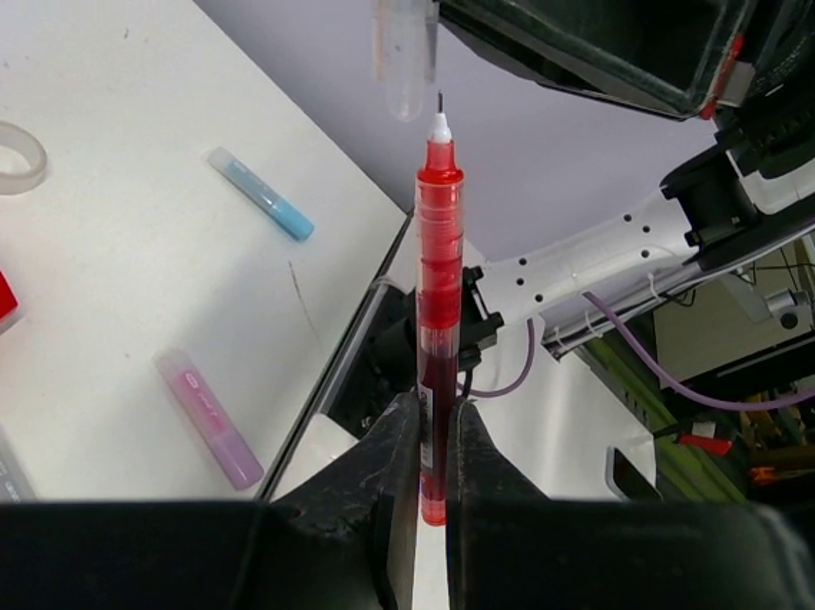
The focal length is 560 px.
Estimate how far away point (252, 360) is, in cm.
48.6
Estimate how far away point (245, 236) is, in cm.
53.5
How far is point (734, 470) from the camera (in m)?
3.93
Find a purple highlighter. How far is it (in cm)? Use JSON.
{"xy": [186, 383], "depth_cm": 42.2}
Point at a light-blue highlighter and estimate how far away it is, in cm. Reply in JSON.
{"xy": [291, 221], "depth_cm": 57.0}
